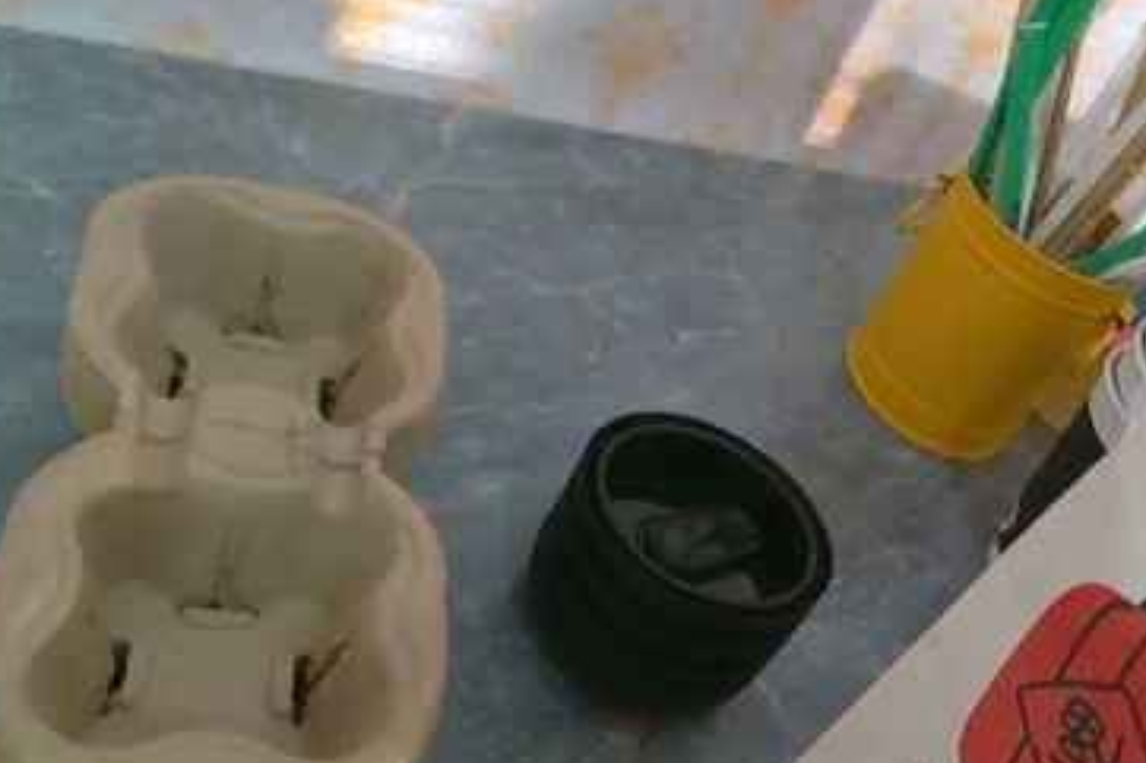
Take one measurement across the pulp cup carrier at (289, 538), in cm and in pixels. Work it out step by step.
Real size ≈ 10.1 cm
Edge pixels: (46, 468), (444, 584)
Size in pixels = √((444 - 46)² + (584 - 468)²) = 415 px
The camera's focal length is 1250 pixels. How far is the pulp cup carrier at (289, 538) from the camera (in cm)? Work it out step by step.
Depth = focal length · real size / size in pixels = 1250 · 10.1 / 415 = 30.4 cm
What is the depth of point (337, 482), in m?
0.35
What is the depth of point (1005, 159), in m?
0.52
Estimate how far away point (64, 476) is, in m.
0.31
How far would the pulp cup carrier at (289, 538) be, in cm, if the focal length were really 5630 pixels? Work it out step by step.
Depth = focal length · real size / size in pixels = 5630 · 10.1 / 415 = 137.0 cm
